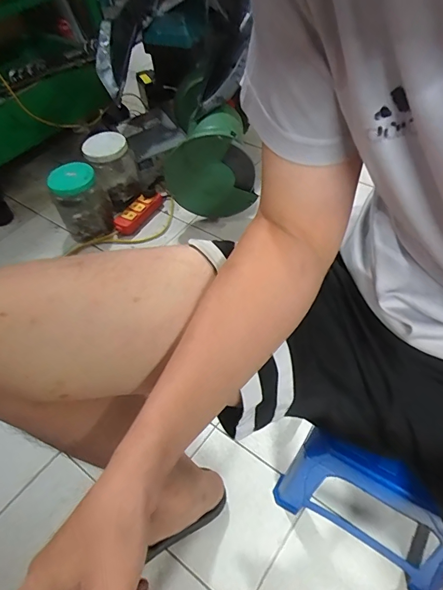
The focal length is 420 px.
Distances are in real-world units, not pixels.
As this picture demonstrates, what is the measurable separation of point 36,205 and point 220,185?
563 mm

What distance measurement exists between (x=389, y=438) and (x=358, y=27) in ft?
1.18

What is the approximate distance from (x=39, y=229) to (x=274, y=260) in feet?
3.25

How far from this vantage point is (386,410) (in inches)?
15.66

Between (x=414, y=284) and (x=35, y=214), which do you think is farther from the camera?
(x=35, y=214)

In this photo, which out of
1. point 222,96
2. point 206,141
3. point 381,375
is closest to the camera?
point 381,375

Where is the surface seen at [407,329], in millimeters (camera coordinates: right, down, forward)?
(153, 29, 341)

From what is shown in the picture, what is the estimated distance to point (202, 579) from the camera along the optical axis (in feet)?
2.00

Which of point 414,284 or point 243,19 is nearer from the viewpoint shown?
point 414,284

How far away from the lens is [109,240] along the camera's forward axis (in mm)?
1078

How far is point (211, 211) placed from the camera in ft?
3.58

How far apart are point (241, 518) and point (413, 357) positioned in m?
0.44

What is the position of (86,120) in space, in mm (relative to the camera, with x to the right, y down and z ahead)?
(-417, -540, 1285)

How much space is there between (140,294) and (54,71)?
1.03 m

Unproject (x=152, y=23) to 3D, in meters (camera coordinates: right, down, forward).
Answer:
(-0.188, -0.743, 1.137)

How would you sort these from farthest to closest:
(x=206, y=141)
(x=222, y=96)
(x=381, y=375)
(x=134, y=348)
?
(x=222, y=96)
(x=206, y=141)
(x=381, y=375)
(x=134, y=348)

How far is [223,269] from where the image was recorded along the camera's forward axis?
0.36m

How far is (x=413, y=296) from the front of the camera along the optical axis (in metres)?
0.34

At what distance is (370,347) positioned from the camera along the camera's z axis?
15.65 inches

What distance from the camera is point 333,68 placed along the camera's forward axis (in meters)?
0.23

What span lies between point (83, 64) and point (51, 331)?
3.496 feet

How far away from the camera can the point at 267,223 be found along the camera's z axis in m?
0.36

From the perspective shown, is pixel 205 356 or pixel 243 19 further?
pixel 243 19
